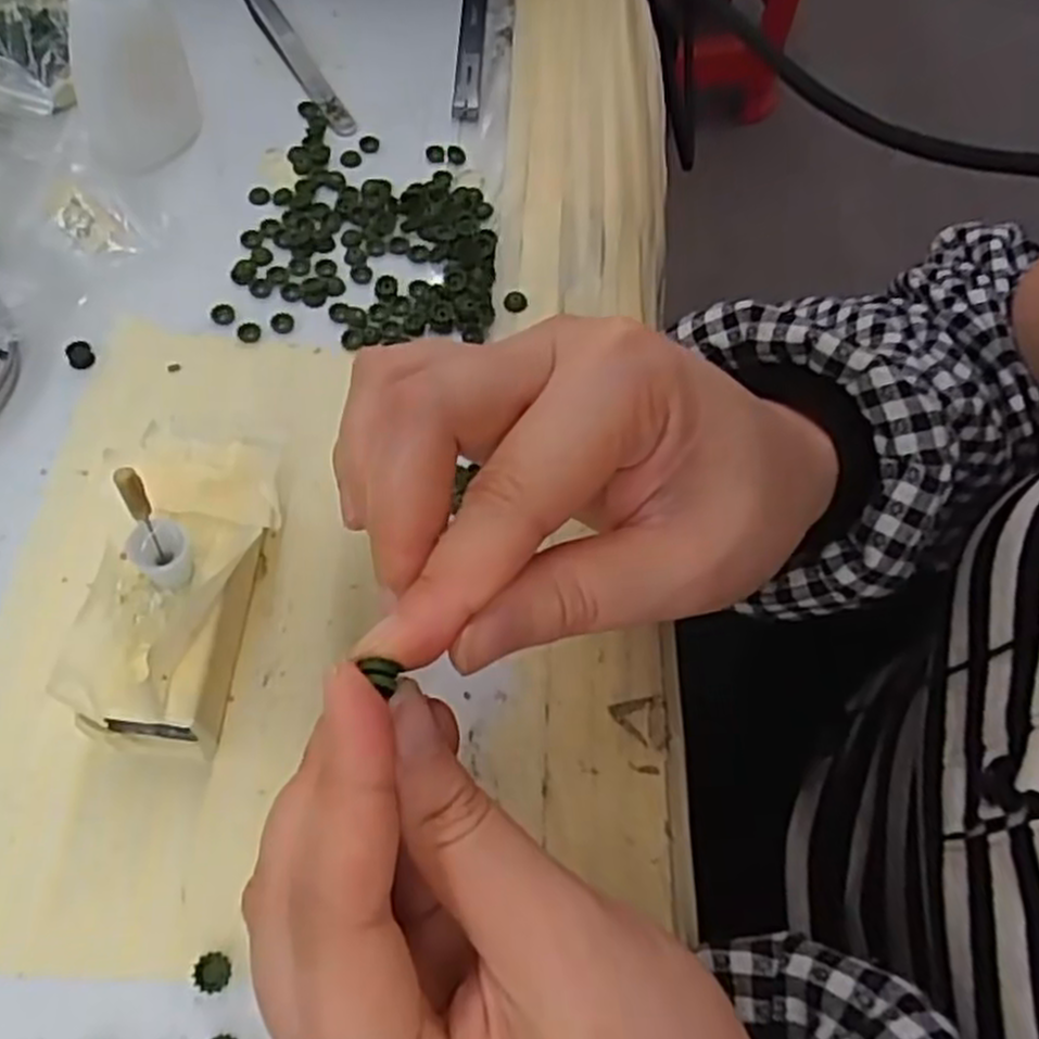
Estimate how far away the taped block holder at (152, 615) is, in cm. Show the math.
Endpoints: (210, 443), (124, 739)
Physical span ≈ 8.4 cm
Apparent span = √((210 − 124)² + (739 − 443)²) = 308 px
Focal length ≈ 870 px
Depth = focal length × physical span / apparent span = 870 × 8.4 / 308 = 23.7 cm
